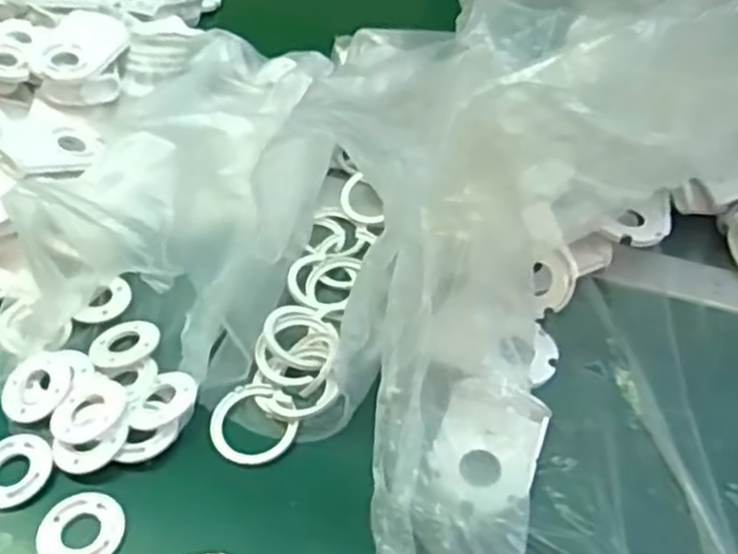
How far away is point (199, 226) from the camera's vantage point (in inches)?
20.55

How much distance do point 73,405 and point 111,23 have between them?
1.139 ft

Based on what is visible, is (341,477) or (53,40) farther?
(53,40)

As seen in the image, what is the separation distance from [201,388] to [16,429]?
10.9cm

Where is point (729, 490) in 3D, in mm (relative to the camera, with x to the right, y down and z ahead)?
(204, 120, 442)

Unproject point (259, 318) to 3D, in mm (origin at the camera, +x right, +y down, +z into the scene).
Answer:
(-72, 27, 513)

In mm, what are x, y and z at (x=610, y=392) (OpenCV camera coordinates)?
(149, 72, 484)

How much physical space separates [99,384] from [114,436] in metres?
0.04

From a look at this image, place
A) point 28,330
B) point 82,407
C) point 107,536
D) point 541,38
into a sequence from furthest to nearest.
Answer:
point 541,38 → point 28,330 → point 82,407 → point 107,536

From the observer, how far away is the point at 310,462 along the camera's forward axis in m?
0.45

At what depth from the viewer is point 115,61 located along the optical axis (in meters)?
0.64

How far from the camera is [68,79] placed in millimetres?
617

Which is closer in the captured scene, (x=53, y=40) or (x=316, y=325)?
(x=316, y=325)

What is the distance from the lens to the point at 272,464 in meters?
0.45

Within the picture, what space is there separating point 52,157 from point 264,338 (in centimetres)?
22.4

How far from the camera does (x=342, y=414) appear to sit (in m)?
0.46

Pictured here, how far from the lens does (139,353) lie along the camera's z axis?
49.7cm

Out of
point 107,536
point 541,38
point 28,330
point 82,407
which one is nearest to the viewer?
point 107,536

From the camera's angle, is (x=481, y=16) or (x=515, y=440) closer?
(x=515, y=440)

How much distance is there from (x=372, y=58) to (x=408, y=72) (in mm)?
37

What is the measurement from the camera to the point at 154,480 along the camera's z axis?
0.44m

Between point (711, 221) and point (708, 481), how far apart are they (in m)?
0.23

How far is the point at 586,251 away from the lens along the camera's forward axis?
55.7 centimetres
